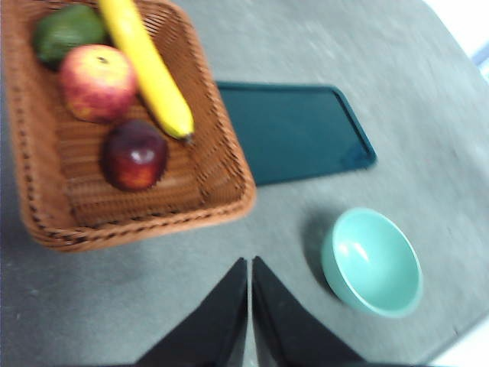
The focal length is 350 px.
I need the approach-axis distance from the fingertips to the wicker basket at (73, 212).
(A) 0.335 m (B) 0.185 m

B

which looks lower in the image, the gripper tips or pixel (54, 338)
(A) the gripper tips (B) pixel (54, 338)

B

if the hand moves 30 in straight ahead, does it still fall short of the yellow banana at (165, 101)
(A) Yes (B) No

B

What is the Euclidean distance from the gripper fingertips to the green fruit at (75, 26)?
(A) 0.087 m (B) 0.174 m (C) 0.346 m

C

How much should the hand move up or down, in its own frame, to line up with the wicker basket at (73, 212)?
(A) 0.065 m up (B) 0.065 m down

B

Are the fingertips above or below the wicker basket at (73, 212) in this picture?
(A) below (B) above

A

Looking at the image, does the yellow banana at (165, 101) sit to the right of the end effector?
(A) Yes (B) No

B

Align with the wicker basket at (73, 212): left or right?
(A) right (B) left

B

